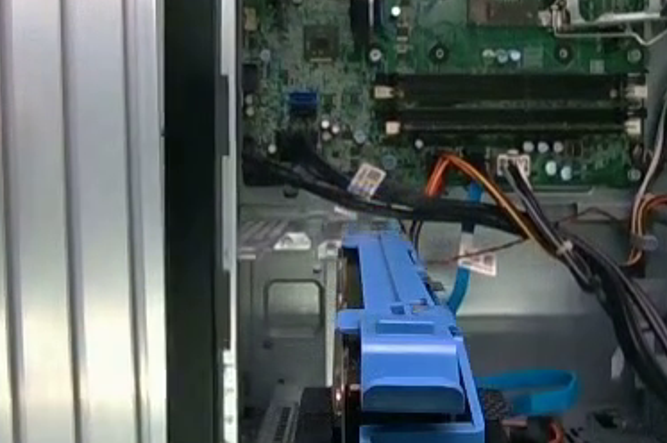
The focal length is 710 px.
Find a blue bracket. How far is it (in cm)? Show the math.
Position in the image: (421, 422)
Edge pixels: (362, 406), (476, 395)
Size in the image = √((476 - 362)² + (406 - 395)²) = 115 px
Actual size ≈ 2.1 cm
Depth = focal length · actual size / size in the image = 710 · 2.1 / 115 = 13.0 cm
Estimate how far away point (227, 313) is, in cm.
27.6
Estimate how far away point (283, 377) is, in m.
0.44
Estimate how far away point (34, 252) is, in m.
0.45
